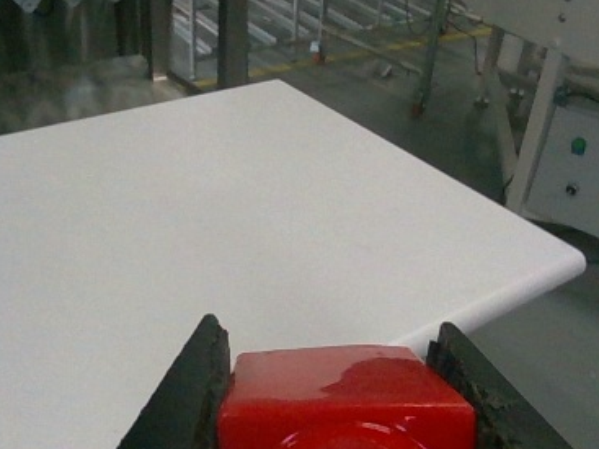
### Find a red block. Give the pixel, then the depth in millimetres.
(346, 433), 77mm

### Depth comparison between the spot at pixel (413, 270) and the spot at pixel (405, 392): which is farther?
spot at pixel (413, 270)

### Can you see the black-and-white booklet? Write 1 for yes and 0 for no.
0

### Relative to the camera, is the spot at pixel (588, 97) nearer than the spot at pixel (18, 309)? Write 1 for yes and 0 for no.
0

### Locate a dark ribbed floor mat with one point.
not in view

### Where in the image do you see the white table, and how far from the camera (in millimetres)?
(62, 262), 543mm

